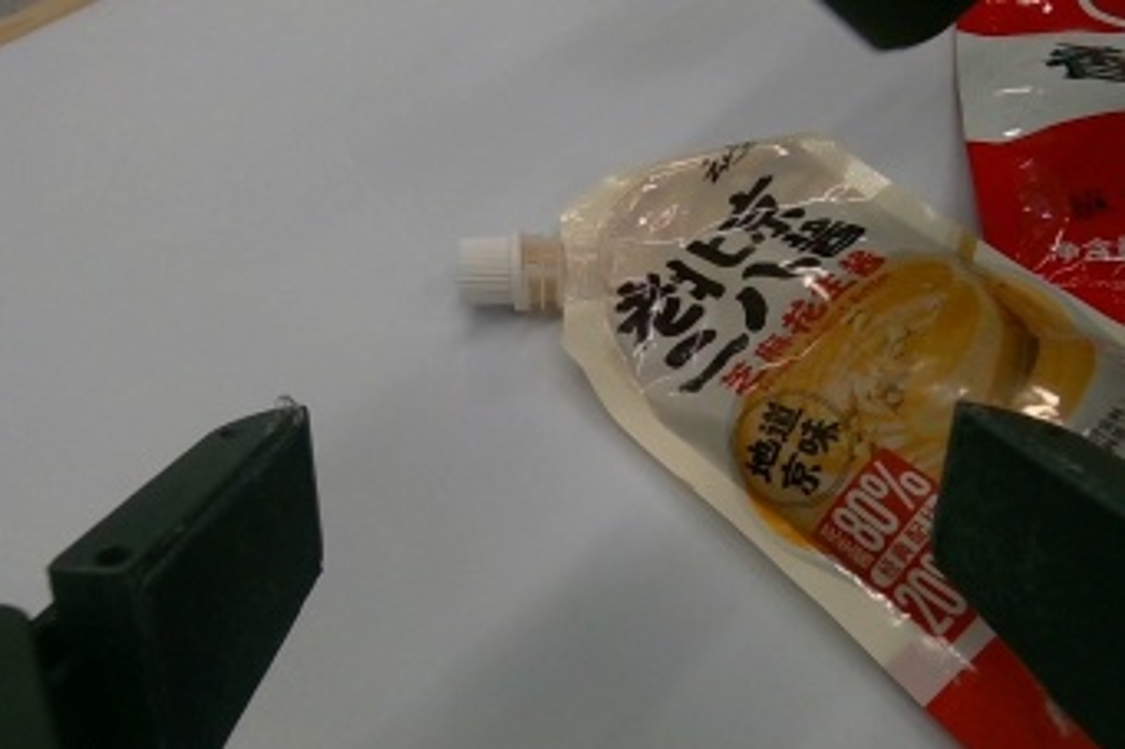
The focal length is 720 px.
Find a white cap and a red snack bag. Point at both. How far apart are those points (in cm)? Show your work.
White cap: pixel (509, 265), depth ~ 17.9 cm
Red snack bag: pixel (1103, 80), depth ~ 19.5 cm
Offset across the image ~ 17.1 cm
Depth offset = 19.5 - 17.9 = 1.6 cm
Distance = sqrt(offset across the image**2 + depth offset**2) = sqrt(17.1**2 + 1.6**2) = 17.2 cm
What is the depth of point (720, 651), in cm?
13.7
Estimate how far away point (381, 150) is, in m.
0.238
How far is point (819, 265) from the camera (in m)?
0.165
